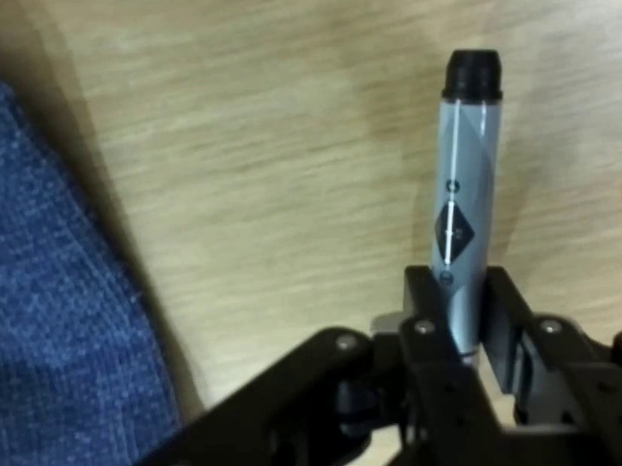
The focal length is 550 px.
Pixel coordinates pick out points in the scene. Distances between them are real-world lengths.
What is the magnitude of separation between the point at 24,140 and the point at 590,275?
179 millimetres

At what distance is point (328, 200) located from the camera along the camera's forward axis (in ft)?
0.578

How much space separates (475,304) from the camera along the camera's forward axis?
0.154 metres

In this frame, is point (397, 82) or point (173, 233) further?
point (173, 233)

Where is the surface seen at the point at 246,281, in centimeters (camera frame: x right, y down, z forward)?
(-2.2, 1.6, 18.8)

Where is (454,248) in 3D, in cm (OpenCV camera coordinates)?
(3.9, 0.4, 14.8)

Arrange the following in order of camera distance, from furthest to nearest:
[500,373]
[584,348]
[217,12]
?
1. [217,12]
2. [500,373]
3. [584,348]

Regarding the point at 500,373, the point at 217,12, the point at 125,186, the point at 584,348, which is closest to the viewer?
the point at 584,348

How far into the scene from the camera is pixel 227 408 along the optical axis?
99 millimetres

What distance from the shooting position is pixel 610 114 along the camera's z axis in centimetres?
16.1

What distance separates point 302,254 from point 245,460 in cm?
10.0

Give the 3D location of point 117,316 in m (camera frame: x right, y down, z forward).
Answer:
(-0.064, 0.028, 0.188)

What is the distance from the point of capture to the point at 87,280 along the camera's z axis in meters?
0.182

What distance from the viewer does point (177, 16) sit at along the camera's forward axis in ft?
0.524

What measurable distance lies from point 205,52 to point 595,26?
0.112 m

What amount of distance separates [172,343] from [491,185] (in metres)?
0.122

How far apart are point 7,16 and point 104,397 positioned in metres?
0.123

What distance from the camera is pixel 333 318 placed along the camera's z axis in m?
0.191

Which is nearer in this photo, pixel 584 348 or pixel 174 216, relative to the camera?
pixel 584 348

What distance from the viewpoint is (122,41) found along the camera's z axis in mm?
163

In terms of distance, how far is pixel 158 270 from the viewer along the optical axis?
0.619ft

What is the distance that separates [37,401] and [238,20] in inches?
5.71

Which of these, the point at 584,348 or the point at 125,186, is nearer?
the point at 584,348
